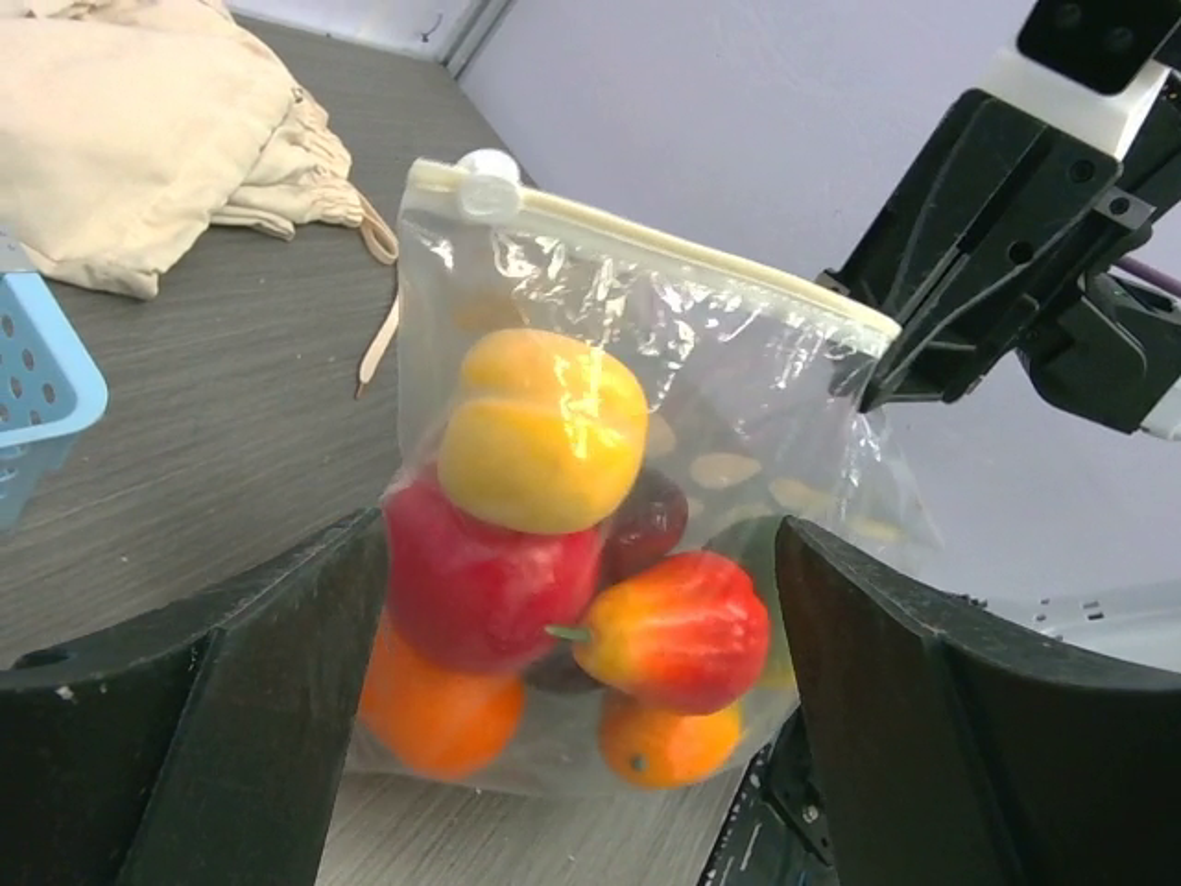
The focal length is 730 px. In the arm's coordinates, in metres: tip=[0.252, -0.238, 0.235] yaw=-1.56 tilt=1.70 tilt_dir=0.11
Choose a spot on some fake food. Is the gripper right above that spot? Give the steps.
Fake food: at (539, 431)
Going straight down, the gripper lands at: (208, 843)
Offset right in the image ≈ -0.005 m, ignoring height (the point only appears right of the landing spot because of the viewpoint)
Offset up in the image ≈ 0.039 m
Image right, in the arm's axes = (cos(yaw), sin(yaw)) = (cos(-1.56), sin(-1.56)) = (0.011, -1.000)
Image up, in the arm's axes = (-sin(yaw), cos(yaw)) = (1.000, 0.011)
Move = offset right × image right + offset up × image up = -0.005 × (0.011, -1.000) + 0.039 × (1.000, 0.011) = (0.039, 0.005) m
Goal = tip + move = (0.252, -0.238) + (0.039, 0.005) = (0.291, -0.233) m
Length of the move = √(0.039² + 0.005²) = 0.039 m
Lined up (within 0.02 m)? 0.039 ≥ 0.02, so no
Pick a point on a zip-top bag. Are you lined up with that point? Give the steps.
Zip-top bag: at (720, 395)
Going straight down, the gripper lands at: (208, 843)
Offset right in the image ≈ 0.041 m
Offset up in the image ≈ 0.066 m
Image right, in the arm's axes = (cos(yaw), sin(yaw)) = (cos(-1.56), sin(-1.56)) = (0.011, -1.000)
Image up, in the arm's axes = (-sin(yaw), cos(yaw)) = (1.000, 0.011)
Move = offset right × image right + offset up × image up = 0.041 × (0.011, -1.000) + 0.066 × (1.000, 0.011) = (0.066, -0.040) m
Goal = tip + move = (0.252, -0.238) + (0.066, -0.040) = (0.318, -0.278) m
Length of the move = √(0.066² + (-0.040)²) = 0.077 m
Lined up (within 0.02 m)? 0.077 ≥ 0.02, so no
